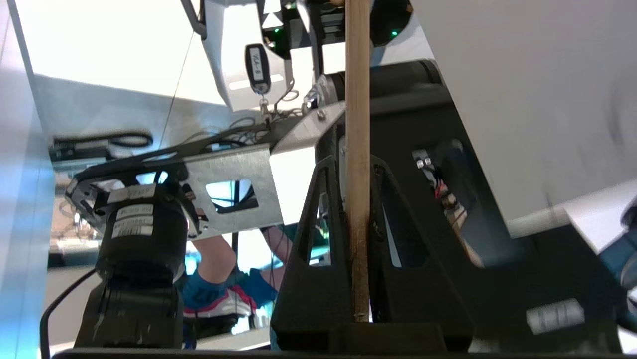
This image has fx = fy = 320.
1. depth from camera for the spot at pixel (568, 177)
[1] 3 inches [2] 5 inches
2
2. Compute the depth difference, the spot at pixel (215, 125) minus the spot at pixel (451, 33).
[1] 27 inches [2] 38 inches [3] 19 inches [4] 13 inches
2
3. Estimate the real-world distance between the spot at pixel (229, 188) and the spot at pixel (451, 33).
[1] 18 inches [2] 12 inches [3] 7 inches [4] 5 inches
2
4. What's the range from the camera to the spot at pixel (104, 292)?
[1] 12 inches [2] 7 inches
1
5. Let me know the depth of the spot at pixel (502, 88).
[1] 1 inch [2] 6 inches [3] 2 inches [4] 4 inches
2
